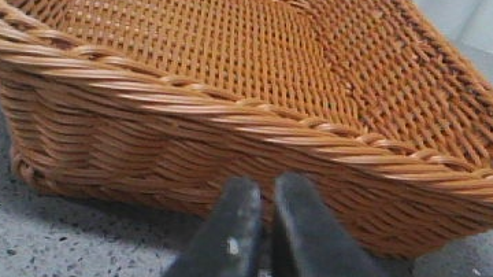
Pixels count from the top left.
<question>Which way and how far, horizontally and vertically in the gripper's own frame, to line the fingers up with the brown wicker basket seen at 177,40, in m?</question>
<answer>left 0.045 m and down 0.048 m</answer>
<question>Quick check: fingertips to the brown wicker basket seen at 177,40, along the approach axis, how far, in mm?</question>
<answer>261 mm</answer>
